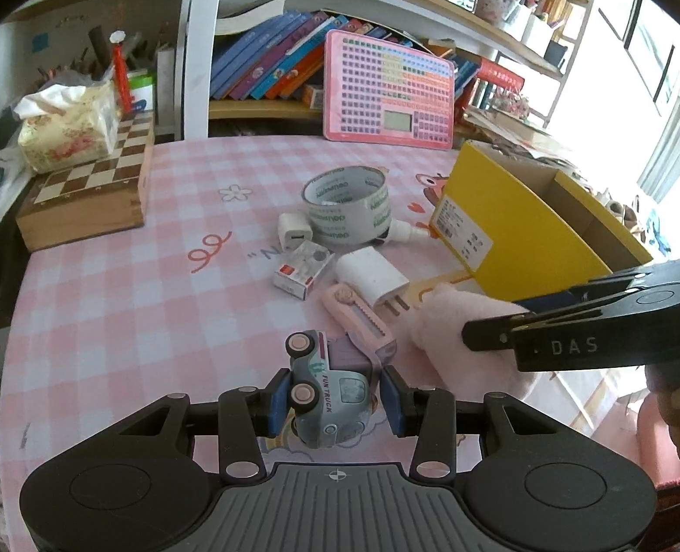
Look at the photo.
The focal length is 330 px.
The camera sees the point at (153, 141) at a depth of 42 centimetres.
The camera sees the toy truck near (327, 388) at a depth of 14 centimetres.
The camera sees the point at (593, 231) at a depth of 38 centimetres.
